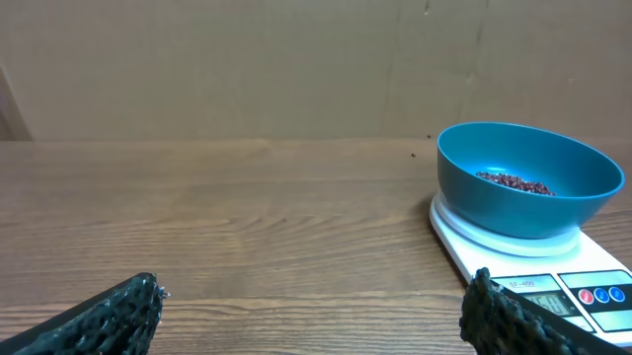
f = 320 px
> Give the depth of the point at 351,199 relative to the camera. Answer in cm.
Roughly 43.6cm.
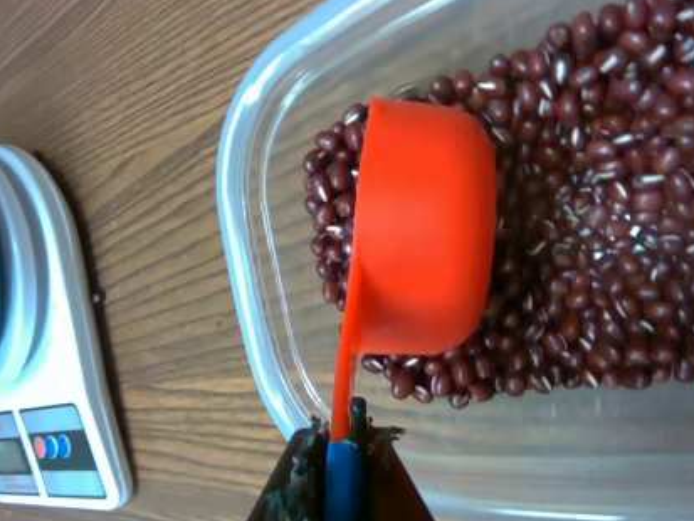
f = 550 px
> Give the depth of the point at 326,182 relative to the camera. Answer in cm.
Roughly 15.4cm.
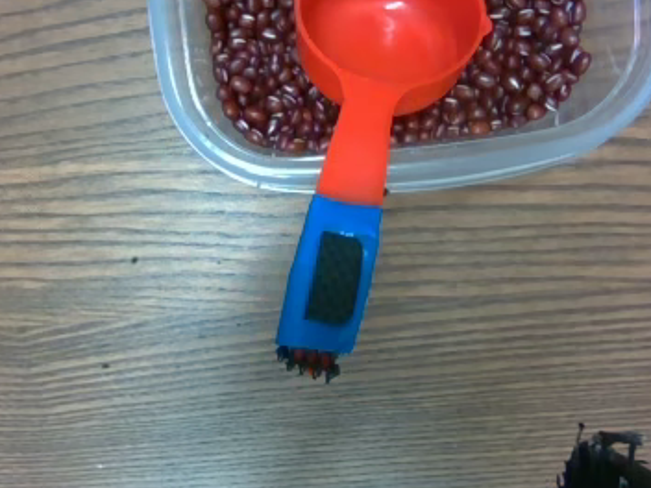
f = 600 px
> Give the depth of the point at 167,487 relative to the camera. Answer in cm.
Roughly 27.4cm.
